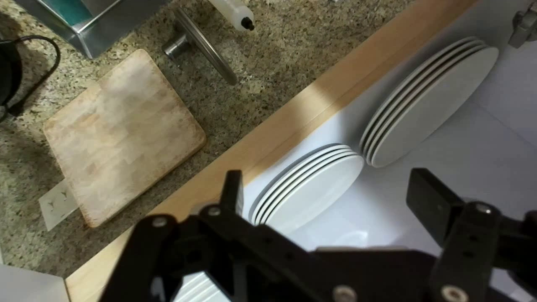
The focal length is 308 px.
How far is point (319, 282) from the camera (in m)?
0.073
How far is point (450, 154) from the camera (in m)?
0.640
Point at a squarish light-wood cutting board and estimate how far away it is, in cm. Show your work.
Pixel: (126, 134)
Edge pixels: (66, 179), (176, 93)
Apparent size = sqrt((176 - 66)^2 + (179 - 93)^2) = 140 px
Actual size ≈ 36.1 cm
Distance = focal length * actual size / apparent size = 308 * 36.1 / 140 = 79.4 cm
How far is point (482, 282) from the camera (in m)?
0.073
